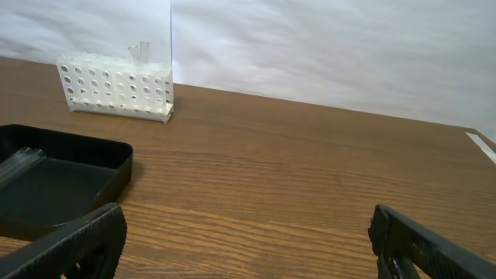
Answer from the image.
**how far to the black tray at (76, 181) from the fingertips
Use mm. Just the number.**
310

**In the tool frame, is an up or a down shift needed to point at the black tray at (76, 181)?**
down

